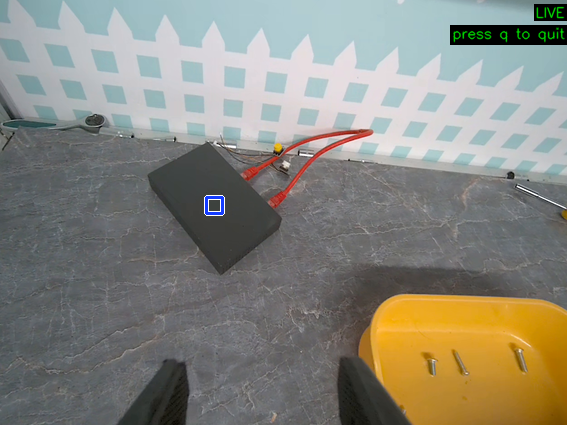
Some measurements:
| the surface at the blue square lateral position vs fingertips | 0.055 metres left |
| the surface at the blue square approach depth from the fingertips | 0.281 metres |
